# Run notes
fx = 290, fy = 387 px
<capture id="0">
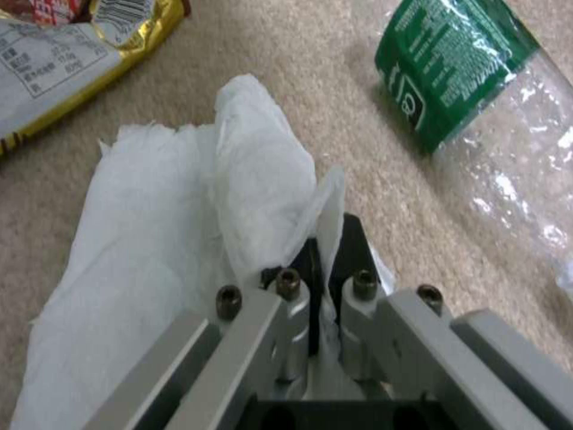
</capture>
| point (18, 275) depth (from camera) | 10 centimeters |
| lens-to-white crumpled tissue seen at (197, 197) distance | 13 centimeters |
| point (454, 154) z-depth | 14 centimeters |
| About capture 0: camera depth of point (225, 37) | 17 centimeters |
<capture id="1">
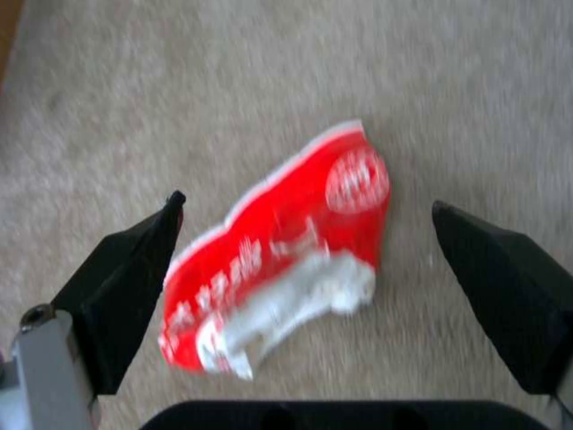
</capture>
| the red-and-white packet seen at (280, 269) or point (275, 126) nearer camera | The red-and-white packet seen at (280, 269) |
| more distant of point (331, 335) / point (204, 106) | Point (204, 106) |
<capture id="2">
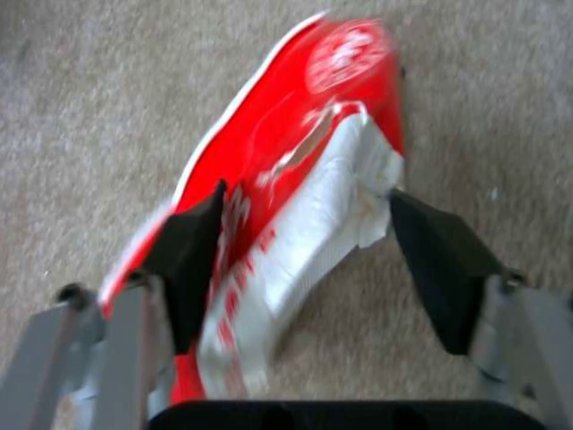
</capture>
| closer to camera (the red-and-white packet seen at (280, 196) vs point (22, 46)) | The red-and-white packet seen at (280, 196) |
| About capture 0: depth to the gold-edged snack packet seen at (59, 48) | 12 centimeters |
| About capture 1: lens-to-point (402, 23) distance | 22 centimeters |
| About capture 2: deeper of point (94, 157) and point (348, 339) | Point (94, 157) |
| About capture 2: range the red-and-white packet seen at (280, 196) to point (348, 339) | 5 centimeters |
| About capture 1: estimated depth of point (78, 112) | 29 centimeters |
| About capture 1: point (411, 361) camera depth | 16 centimeters |
